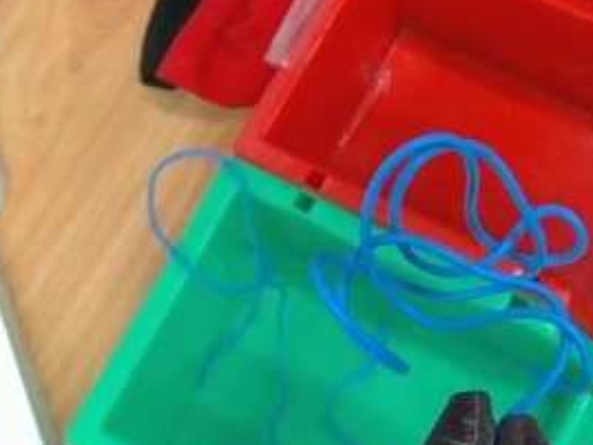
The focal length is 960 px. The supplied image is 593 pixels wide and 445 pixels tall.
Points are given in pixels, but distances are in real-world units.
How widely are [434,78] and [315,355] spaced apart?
14.1 cm

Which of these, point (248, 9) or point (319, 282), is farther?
point (248, 9)

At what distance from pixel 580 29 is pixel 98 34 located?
23.4 cm

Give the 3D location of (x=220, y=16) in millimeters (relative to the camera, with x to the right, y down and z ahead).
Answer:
(-31, -90, 449)

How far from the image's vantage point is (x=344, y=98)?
0.43m

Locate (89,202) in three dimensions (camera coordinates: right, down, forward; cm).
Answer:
(-9.1, -0.8, 46.8)

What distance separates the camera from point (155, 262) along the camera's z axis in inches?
17.92

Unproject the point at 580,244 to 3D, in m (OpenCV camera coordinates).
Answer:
(0.125, 0.009, 0.410)

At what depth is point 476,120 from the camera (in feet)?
1.46

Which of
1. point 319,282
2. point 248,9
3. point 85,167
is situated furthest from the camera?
point 85,167

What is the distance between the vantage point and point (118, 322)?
1.478ft

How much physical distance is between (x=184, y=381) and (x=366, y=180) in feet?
0.40

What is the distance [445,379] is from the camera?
41.2cm

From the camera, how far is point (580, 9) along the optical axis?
37.1 cm

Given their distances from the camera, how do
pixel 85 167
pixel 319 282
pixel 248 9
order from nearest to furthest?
1. pixel 319 282
2. pixel 248 9
3. pixel 85 167

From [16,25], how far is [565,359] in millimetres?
309

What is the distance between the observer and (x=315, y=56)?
38.5 cm

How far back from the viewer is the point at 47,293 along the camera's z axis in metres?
0.46

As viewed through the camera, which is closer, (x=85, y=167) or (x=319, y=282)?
(x=319, y=282)

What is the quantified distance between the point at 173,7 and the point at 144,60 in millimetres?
28

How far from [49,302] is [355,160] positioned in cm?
15.0

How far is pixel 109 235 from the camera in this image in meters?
0.46
